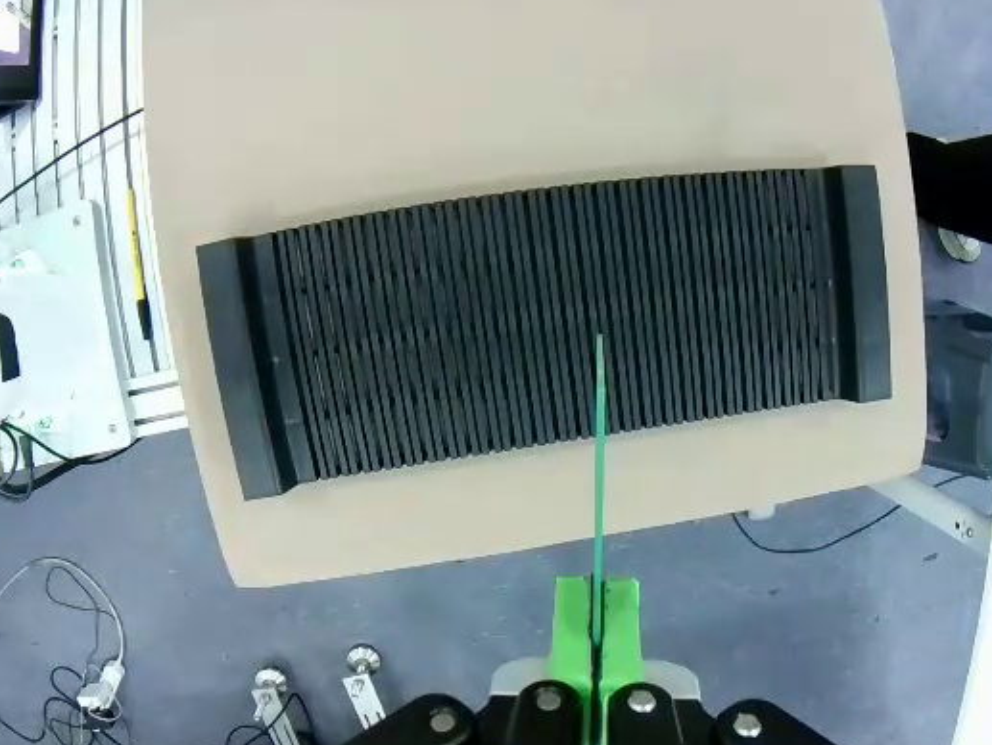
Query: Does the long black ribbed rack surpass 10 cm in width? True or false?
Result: true
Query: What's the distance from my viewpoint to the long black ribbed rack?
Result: The camera is separated from the long black ribbed rack by 45.6 cm.
